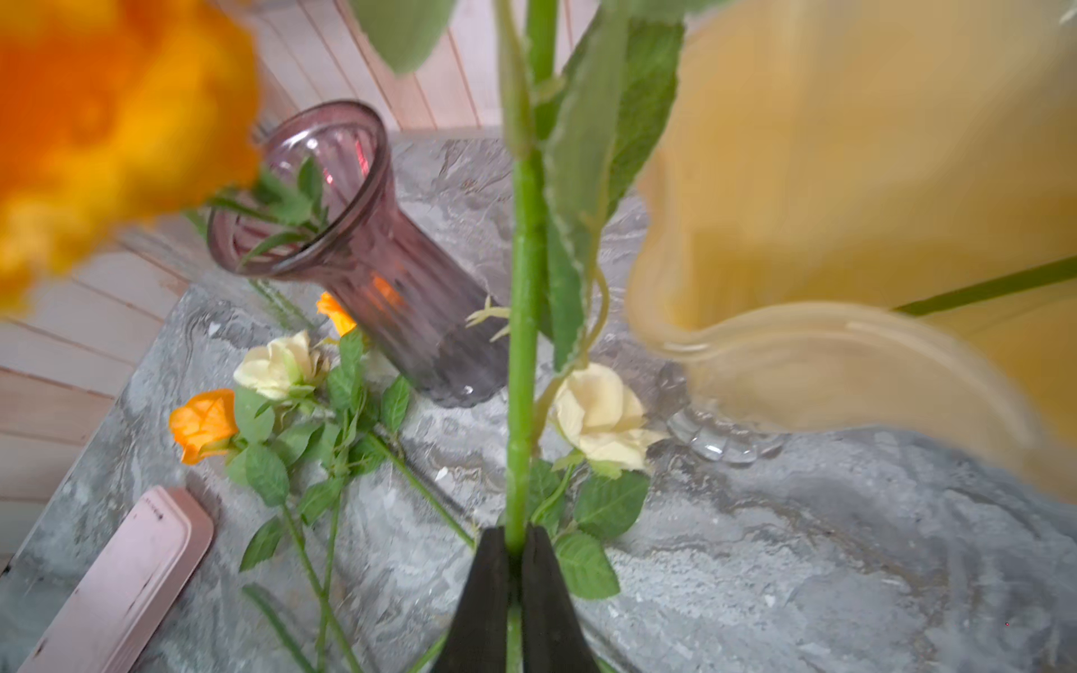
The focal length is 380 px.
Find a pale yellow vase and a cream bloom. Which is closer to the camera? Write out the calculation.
Pale yellow vase: at (850, 106), depth ≈ 13.0 cm
Cream bloom: at (596, 405), depth ≈ 25.7 cm
Depths: 13.0 < 25.7
Closer: pale yellow vase
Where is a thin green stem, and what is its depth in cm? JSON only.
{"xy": [334, 522], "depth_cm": 33.1}
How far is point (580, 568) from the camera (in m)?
0.23
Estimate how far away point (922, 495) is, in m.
0.23
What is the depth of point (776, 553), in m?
0.24
